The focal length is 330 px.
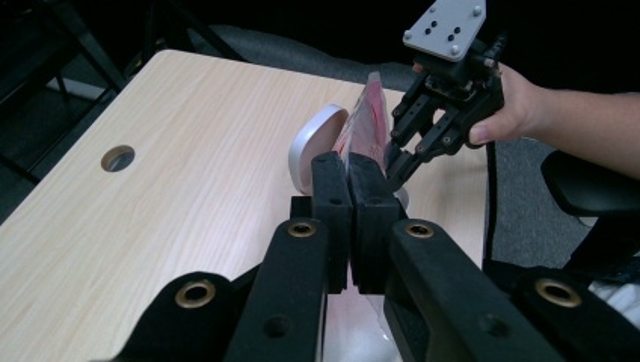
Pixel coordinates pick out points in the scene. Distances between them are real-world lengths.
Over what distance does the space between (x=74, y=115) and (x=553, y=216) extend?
1932 mm

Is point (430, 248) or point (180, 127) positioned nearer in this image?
point (430, 248)

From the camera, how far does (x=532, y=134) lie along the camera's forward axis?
0.299 m

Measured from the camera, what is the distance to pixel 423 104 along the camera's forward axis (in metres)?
0.263

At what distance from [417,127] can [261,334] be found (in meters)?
0.254

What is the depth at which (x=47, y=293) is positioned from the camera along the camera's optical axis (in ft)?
1.248

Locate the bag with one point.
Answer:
[369, 112]

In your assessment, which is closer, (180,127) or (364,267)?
(364,267)

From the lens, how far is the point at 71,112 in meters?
1.454

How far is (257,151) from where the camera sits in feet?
1.577

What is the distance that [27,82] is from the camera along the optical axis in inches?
37.29

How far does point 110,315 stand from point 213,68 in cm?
41.8

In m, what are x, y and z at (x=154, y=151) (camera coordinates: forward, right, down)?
(0.488, -0.247, -0.044)

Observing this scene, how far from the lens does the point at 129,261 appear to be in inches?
15.66

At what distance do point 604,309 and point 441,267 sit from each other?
0.085 ft

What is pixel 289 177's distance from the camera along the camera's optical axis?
456 millimetres

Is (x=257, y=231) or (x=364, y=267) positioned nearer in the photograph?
(x=364, y=267)

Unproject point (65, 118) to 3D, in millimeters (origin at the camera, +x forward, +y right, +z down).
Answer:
(1438, -1125, -278)
